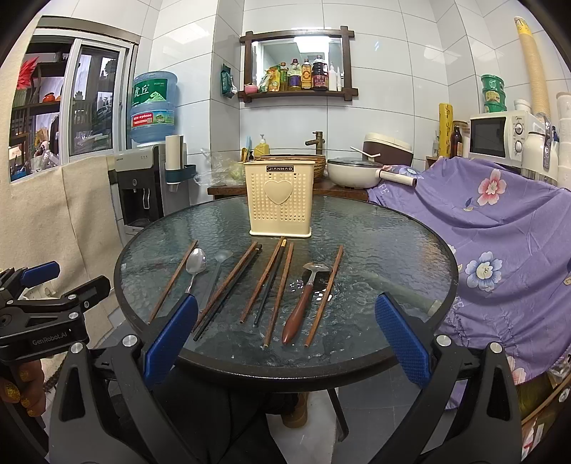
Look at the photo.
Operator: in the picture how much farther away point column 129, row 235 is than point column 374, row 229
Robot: ~50 centimeters.
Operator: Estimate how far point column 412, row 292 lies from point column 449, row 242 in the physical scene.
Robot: ~55 centimeters.
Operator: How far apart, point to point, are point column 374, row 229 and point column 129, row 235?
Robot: ~122 centimeters.
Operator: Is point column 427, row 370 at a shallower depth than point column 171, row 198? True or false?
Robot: True.
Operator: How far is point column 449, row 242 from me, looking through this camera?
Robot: ~63 centimeters.
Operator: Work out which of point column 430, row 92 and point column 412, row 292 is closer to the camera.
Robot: Point column 412, row 292.
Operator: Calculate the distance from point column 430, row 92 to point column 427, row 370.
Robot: ~168 centimeters.
